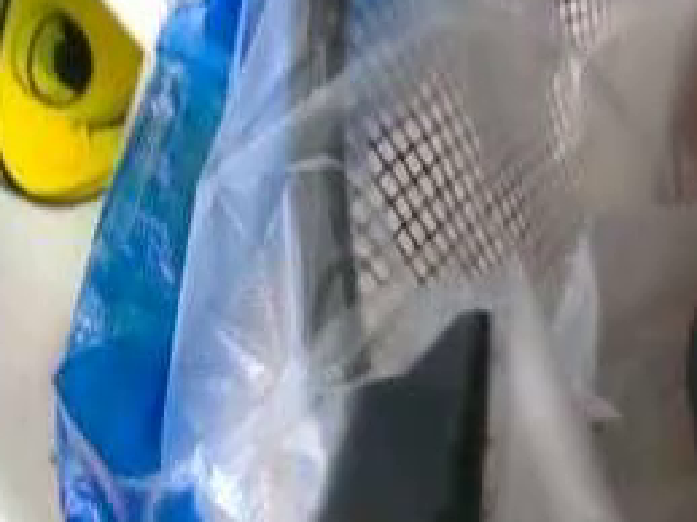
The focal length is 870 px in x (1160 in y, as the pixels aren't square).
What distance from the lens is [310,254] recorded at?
132 mm

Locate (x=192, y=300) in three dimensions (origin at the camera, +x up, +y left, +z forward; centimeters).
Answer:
(-0.5, 2.3, 14.1)

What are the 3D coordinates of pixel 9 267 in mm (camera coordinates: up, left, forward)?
(-3, 106, 307)

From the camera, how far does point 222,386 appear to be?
0.14 meters

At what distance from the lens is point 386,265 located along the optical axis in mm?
136

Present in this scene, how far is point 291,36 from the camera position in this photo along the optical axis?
5.35 inches

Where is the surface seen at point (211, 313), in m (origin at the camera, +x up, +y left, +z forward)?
(-0.006, 0.020, 0.138)

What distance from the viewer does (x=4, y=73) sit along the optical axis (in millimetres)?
296

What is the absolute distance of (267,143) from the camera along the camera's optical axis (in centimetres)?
13.5

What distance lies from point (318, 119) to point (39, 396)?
211 millimetres

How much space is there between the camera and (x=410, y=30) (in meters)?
0.14

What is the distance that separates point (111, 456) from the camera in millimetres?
151

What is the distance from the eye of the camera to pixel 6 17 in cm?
29.4
